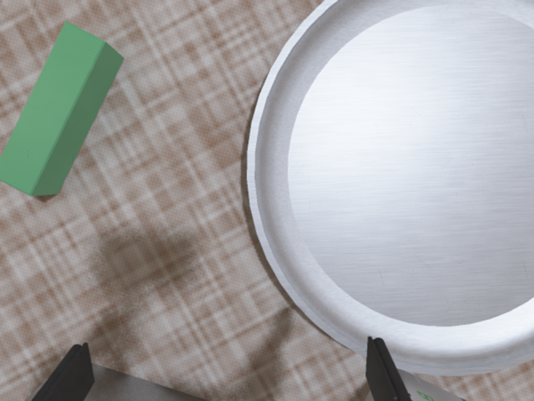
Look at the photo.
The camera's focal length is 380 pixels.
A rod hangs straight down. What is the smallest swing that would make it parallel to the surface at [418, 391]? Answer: ~0 degrees
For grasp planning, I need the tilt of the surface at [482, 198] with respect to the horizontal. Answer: ~0 degrees
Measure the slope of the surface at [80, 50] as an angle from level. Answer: ~0 degrees
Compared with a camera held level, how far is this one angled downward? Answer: ~86 degrees
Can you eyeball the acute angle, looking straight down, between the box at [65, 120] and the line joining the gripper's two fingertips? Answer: ~61 degrees
